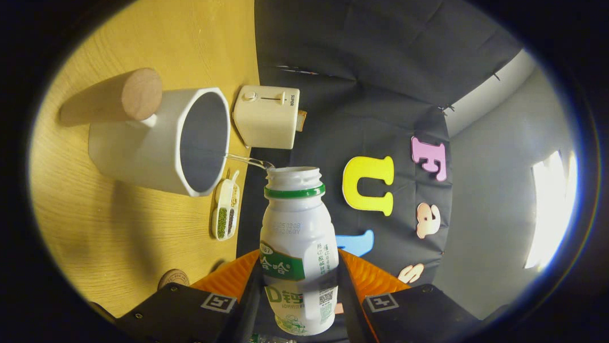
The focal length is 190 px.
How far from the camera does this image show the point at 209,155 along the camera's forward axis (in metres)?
0.13

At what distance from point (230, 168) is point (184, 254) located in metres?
0.26

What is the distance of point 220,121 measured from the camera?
0.428 feet

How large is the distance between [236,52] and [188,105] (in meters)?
0.41

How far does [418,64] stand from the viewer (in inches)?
26.10

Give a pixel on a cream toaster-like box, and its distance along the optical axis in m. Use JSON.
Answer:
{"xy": [267, 116], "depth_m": 0.402}

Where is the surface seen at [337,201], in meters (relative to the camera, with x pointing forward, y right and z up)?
(0.763, 0.138, -0.141)

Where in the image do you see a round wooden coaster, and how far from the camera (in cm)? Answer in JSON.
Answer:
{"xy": [174, 278], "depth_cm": 16.8}

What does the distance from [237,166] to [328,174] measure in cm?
40.9

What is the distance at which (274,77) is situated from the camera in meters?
0.84

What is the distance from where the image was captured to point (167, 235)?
0.607 ft

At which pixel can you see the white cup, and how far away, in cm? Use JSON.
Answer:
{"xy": [162, 142], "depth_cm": 7.1}

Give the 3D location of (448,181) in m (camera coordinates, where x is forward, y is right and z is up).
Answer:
(0.882, 0.870, -0.056)

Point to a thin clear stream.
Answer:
[247,161]

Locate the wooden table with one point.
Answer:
(105, 234)

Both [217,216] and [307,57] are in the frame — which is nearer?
[217,216]

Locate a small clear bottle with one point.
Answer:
[272, 341]

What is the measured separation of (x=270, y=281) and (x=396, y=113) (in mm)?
1065

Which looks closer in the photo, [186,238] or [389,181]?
[186,238]

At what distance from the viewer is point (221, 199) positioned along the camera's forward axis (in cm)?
34.8

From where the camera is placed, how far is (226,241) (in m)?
0.40

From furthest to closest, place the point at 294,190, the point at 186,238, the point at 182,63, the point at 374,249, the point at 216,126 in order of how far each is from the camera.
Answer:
1. the point at 374,249
2. the point at 186,238
3. the point at 182,63
4. the point at 216,126
5. the point at 294,190

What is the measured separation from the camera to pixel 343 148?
818 millimetres
